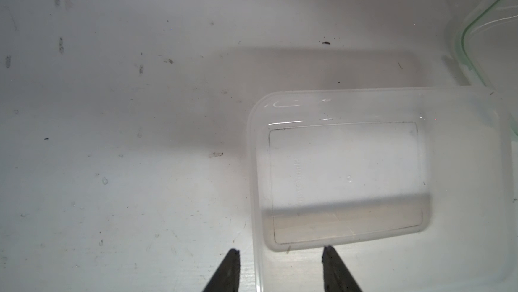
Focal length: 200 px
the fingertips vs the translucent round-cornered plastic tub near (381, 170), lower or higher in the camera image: Lower.
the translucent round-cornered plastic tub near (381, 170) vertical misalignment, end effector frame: Down 2.5 cm.
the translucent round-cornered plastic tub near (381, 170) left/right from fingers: Right 10.5 cm.
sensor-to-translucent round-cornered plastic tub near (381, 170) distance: 20.2 cm.
